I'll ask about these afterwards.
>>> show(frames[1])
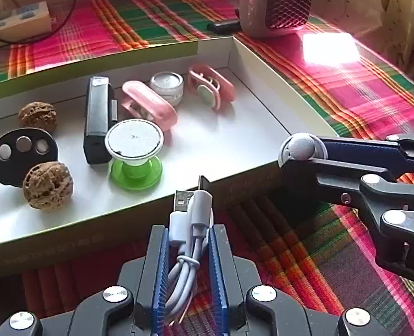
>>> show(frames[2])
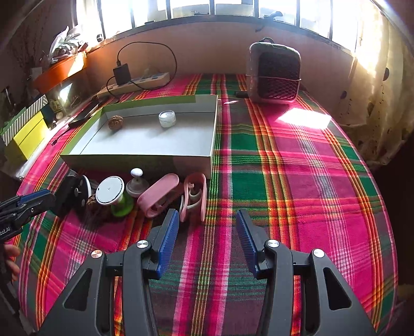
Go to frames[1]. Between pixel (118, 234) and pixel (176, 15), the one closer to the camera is pixel (118, 234).
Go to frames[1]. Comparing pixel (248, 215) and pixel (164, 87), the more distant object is pixel (164, 87).
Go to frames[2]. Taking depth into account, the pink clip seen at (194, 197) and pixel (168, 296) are 92 mm apart.
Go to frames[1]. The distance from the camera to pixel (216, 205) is 177 mm.
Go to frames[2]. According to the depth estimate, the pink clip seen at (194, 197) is 144 mm from the camera.
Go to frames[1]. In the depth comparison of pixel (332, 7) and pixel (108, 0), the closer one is pixel (108, 0).
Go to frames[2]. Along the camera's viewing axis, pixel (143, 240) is 77 mm out.
